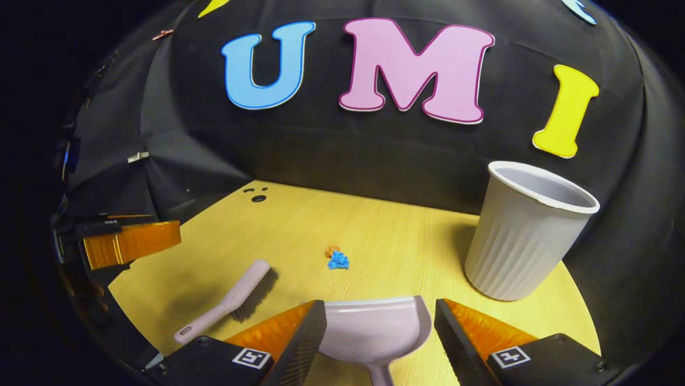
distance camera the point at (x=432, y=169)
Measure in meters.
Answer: 0.577 m
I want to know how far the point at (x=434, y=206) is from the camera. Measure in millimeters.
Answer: 652 mm
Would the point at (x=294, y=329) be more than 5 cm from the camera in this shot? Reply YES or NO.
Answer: YES
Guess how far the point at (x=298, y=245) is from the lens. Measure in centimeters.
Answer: 52.6 cm
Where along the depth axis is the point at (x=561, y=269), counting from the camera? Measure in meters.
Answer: 0.340 m
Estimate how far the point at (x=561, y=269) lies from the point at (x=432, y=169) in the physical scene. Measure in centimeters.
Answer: 50.4 cm
